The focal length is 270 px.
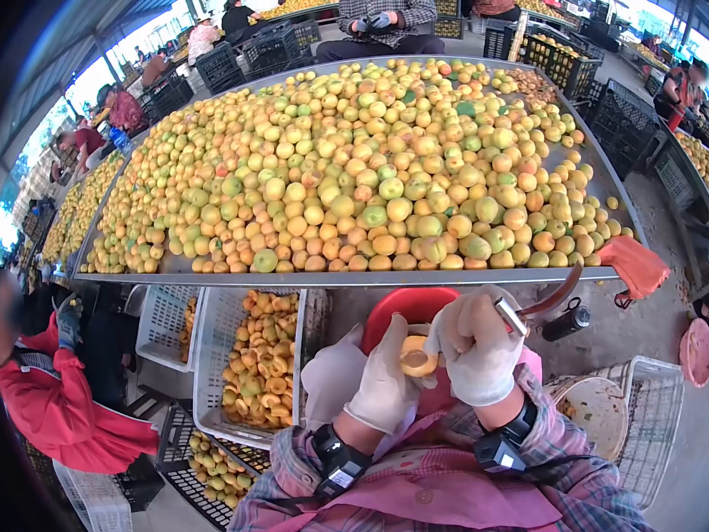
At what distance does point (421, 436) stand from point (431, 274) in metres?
0.293

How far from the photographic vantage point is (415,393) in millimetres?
298

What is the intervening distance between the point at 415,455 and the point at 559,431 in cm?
21.1

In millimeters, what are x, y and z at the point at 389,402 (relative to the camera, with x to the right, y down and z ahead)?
(33, 146, 263)

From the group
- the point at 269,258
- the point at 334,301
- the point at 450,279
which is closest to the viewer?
the point at 450,279

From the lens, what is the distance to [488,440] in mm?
193

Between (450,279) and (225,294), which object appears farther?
(225,294)

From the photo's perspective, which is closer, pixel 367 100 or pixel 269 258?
pixel 269 258

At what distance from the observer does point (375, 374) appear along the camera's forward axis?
0.902 feet

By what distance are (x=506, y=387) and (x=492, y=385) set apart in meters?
0.025

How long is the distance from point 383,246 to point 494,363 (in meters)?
0.349

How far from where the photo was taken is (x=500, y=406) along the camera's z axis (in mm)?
202

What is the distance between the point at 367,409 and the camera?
10.38 inches

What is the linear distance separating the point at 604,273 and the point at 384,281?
1.570 feet

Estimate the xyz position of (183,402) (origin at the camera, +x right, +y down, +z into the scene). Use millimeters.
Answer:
(-571, 428, 668)

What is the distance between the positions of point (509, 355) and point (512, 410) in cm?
8.1

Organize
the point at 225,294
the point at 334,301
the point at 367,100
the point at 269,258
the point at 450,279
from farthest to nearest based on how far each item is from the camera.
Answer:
1. the point at 334,301
2. the point at 225,294
3. the point at 367,100
4. the point at 269,258
5. the point at 450,279

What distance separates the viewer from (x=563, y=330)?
24.36 inches

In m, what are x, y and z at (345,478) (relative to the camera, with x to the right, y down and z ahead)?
(-0.018, 0.210, 0.210)

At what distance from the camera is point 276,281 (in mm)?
520

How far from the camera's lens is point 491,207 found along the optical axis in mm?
471

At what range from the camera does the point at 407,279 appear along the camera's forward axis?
473 mm
